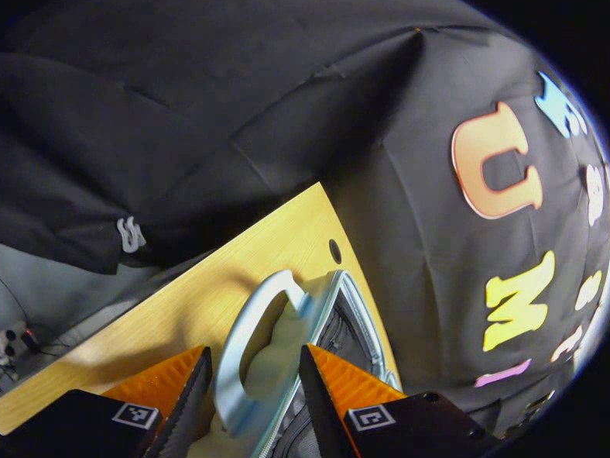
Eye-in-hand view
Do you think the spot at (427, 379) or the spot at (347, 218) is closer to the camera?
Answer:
spot at (347, 218)
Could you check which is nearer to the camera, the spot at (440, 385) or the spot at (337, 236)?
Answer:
spot at (337, 236)
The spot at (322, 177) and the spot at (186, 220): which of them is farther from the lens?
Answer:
spot at (186, 220)
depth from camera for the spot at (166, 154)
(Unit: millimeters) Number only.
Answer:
512
